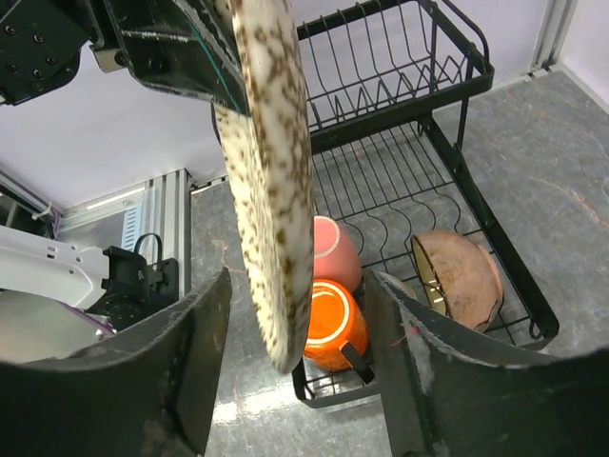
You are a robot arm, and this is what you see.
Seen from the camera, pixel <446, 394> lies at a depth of 6.1 cm.
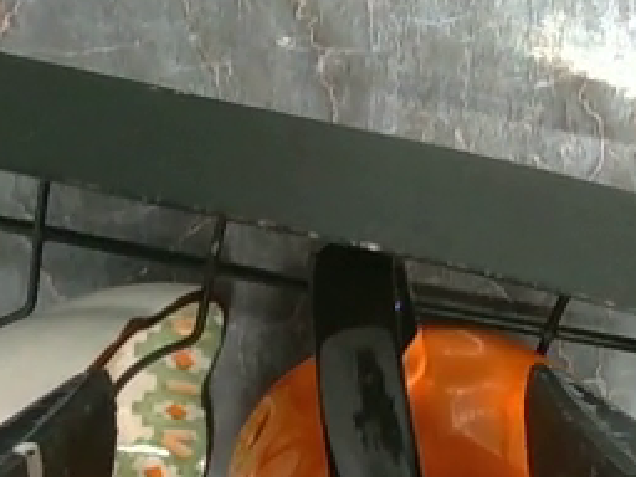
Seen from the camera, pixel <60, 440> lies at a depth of 11.8 cm.
